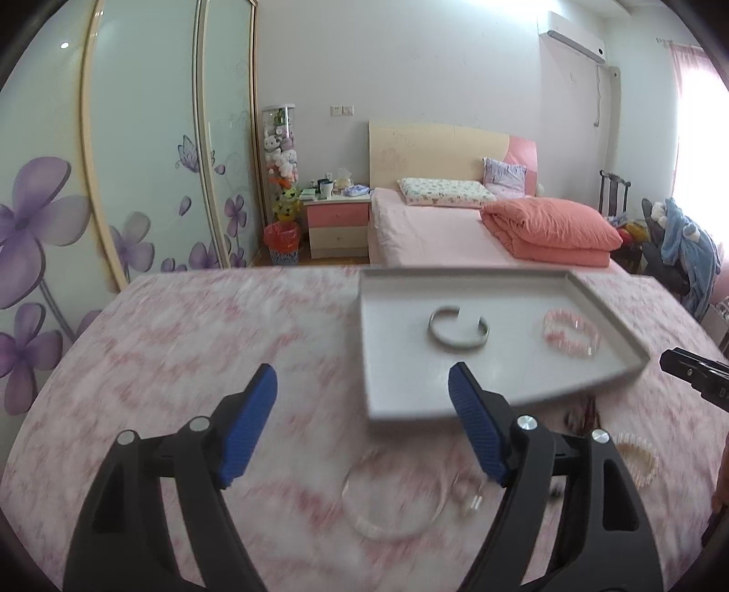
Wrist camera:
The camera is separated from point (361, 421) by 0.204m.
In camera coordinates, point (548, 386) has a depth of 0.217m.
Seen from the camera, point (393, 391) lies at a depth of 0.227m.
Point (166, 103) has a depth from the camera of 0.748m.
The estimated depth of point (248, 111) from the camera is 1.611m.
